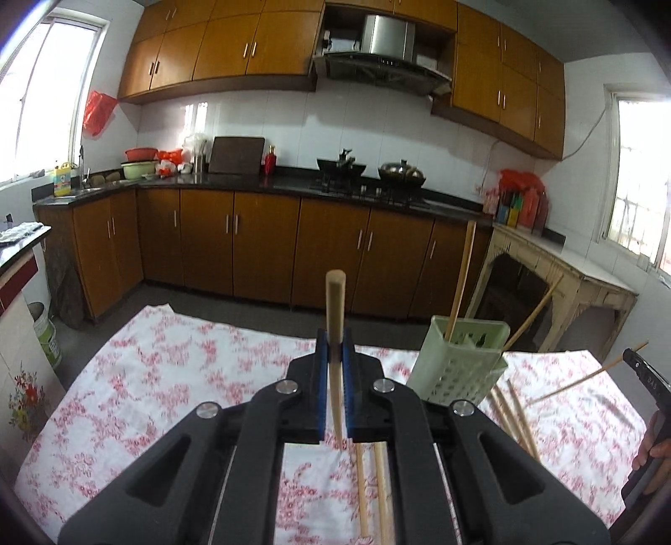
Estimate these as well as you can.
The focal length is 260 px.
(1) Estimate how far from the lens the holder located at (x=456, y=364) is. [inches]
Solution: 10.5 inches
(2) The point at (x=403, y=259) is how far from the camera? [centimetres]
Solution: 146.5 centimetres
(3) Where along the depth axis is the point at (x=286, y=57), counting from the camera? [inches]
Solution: 44.6 inches
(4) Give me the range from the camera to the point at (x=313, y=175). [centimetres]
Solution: 178.3 centimetres
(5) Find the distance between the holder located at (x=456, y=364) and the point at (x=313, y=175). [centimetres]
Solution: 175.1 centimetres
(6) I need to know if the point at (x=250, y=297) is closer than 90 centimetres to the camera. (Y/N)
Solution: N
